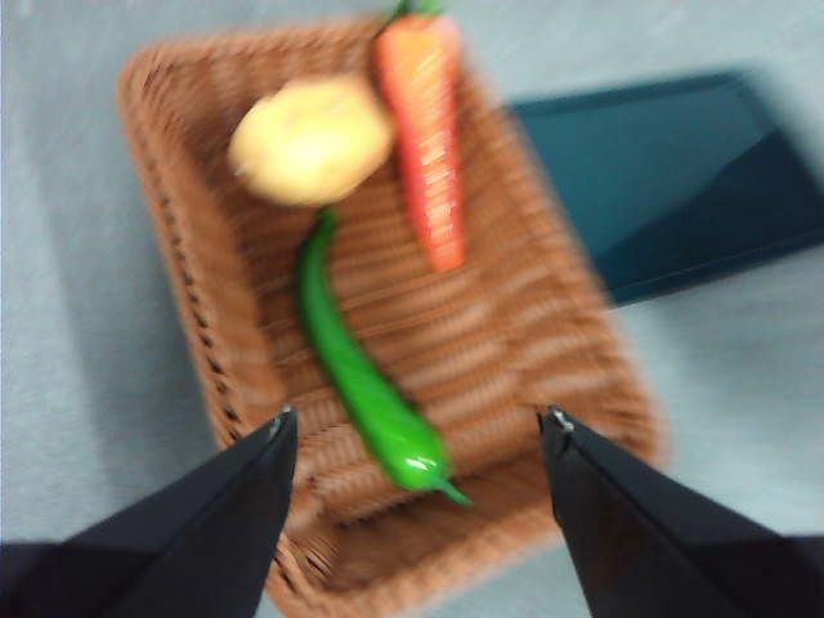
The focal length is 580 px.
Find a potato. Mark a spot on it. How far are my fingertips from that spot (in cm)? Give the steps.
Where the fingertips would meet: at (421, 428), depth ≈ 13.3 cm
Potato: at (316, 138), depth ≈ 30.0 cm
Ahead = object depth − fingertip depth = 30.0 − 13.3 = 16.7 cm
Right of the fingertips ≈ -5.4 cm
Down from the fingertips ≈ -11.5 cm
Straight-line distance = √(ahead² + right² + down²) = √(16.7² + (-5.4)² + (-11.5)²) = 21.0 cm
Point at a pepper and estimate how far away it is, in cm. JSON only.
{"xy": [410, 451], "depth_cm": 27.2}
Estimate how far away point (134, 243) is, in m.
0.326
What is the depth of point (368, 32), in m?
0.343
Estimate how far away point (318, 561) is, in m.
0.242
